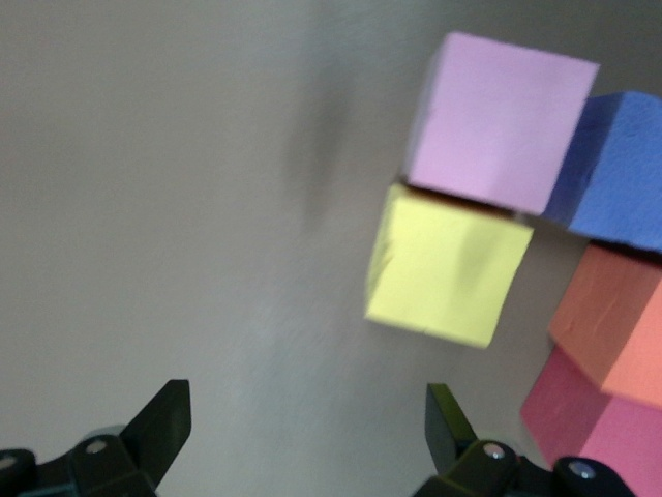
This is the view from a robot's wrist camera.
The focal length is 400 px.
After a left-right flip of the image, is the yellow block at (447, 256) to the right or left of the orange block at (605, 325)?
right

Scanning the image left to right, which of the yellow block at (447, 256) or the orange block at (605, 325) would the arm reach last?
the orange block

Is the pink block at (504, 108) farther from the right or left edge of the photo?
left

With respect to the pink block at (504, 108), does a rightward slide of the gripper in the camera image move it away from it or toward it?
toward it

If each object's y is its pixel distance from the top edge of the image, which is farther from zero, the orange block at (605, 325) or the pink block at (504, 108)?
the orange block

